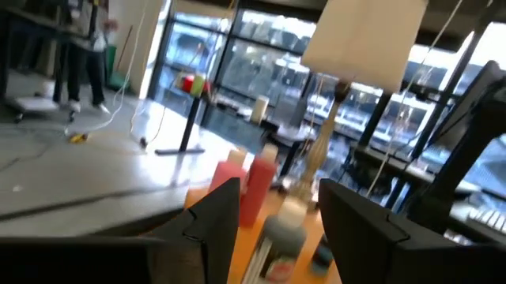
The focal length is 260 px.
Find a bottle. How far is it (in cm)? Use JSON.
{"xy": [280, 244], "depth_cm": 26.9}
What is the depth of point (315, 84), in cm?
360.3
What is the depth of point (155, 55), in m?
4.761
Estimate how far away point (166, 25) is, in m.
4.858
